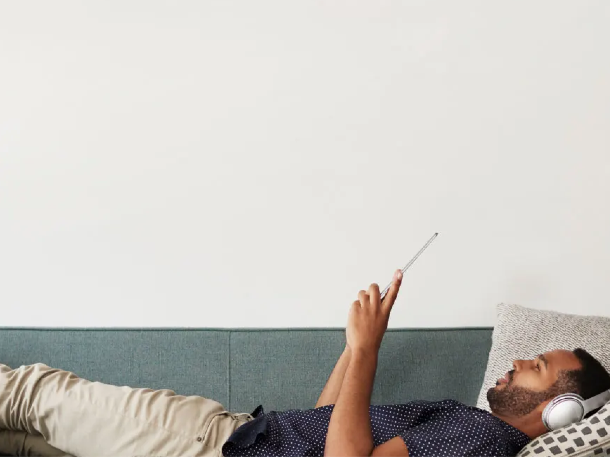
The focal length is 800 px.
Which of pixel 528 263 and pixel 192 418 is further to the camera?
pixel 528 263

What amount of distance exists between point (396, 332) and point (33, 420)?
40.5 inches

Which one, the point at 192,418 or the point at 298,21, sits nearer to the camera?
the point at 192,418

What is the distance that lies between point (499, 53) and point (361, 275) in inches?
33.3

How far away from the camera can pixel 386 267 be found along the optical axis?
2595 millimetres

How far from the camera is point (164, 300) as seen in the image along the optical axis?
2.54 m

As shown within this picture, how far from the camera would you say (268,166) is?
8.46 feet

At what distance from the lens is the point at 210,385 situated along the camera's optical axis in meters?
2.25

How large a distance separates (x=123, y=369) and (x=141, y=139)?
2.46 feet

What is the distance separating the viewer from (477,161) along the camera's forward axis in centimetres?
264

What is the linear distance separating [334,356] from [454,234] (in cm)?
62

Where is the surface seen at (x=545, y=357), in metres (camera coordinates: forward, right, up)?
(1.93, 0.56, -0.30)

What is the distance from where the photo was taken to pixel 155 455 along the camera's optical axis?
6.32 ft

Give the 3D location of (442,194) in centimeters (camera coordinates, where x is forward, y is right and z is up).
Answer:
(262, 44, 11)

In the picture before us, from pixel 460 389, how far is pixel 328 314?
18.6 inches

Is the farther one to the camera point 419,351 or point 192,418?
point 419,351

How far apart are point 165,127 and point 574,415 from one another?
1.48m

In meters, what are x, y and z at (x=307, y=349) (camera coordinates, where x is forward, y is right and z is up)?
(2.30, 0.01, -0.35)

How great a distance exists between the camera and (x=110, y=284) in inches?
99.5

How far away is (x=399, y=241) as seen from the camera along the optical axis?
2604mm

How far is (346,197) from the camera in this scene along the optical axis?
8.51 feet
